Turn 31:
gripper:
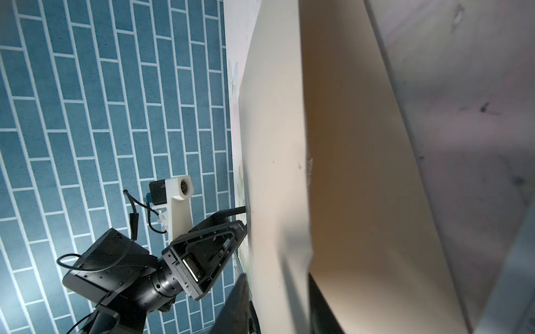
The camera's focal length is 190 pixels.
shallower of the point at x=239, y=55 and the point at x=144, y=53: The point at x=239, y=55.
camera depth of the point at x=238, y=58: 15.2 inches.
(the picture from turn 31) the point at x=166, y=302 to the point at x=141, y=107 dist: 18.0 inches.
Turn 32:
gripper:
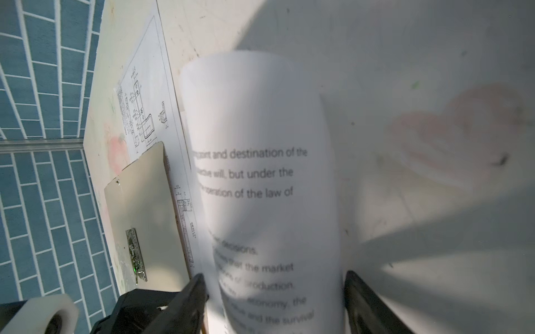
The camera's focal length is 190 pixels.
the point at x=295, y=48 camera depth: 4.0 inches.
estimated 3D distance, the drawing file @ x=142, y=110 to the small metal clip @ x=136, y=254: 10.7 inches.
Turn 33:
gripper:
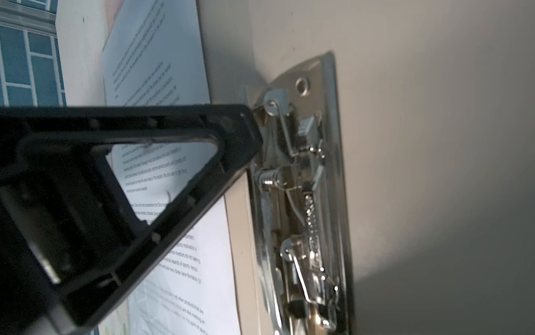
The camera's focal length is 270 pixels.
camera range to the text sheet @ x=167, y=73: 7.0 inches.
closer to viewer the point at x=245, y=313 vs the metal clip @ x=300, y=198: The metal clip @ x=300, y=198.
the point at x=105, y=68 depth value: 12.2 inches.
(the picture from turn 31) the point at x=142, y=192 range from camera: 20.7 inches.
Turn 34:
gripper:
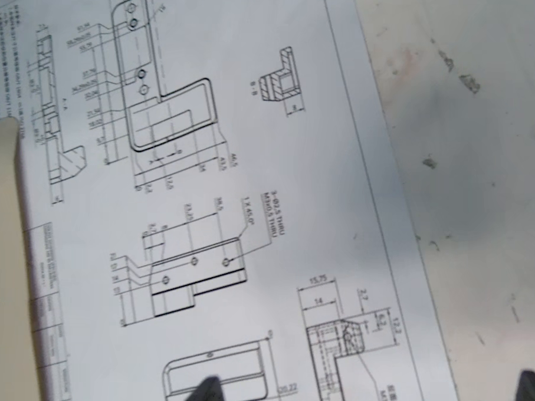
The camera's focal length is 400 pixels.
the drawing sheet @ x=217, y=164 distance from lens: 7.1 inches.
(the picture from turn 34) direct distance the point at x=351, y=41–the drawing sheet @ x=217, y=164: 3.0 inches.
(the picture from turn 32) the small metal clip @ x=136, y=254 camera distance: 14.7 inches.
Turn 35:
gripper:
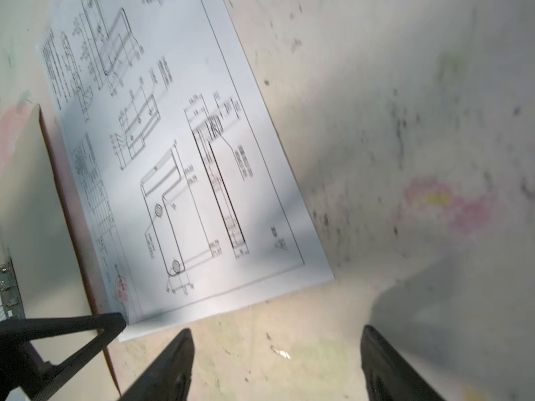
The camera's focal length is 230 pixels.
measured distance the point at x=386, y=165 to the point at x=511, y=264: 2.0 inches.
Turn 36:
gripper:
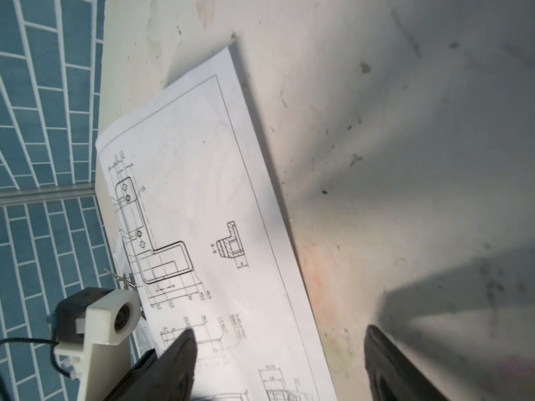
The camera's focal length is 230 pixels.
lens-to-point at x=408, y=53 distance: 2.9 inches.
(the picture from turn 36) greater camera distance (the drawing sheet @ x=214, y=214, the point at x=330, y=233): The drawing sheet @ x=214, y=214.
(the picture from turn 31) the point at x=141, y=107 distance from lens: 19.3 inches.
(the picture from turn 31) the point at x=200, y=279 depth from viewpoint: 7.4 inches.
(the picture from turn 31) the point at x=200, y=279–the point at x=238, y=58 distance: 14.9 inches.
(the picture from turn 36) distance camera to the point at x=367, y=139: 3.5 inches.
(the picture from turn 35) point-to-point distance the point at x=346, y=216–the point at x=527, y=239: 2.2 inches.
